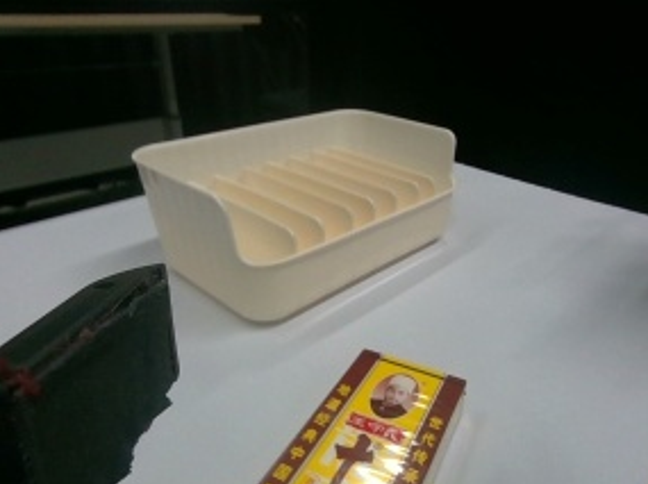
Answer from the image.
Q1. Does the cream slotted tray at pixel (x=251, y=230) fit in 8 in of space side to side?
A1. no

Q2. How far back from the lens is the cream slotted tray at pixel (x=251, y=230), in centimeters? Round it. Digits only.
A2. 34

